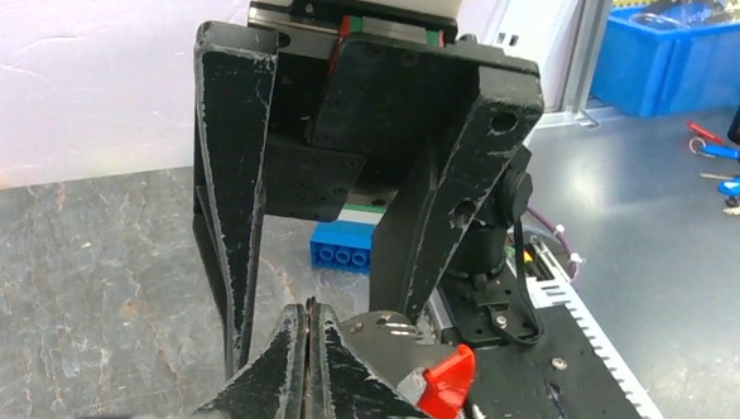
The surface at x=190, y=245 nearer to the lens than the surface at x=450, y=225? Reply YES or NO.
NO
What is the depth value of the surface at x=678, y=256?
54.0 centimeters
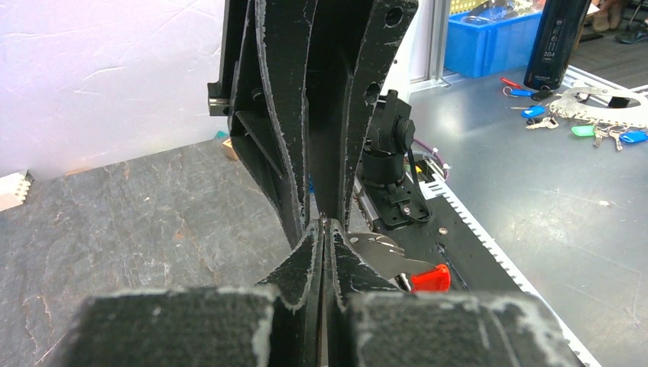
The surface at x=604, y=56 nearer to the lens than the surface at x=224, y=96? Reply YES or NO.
NO
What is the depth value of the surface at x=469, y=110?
64.7 centimeters
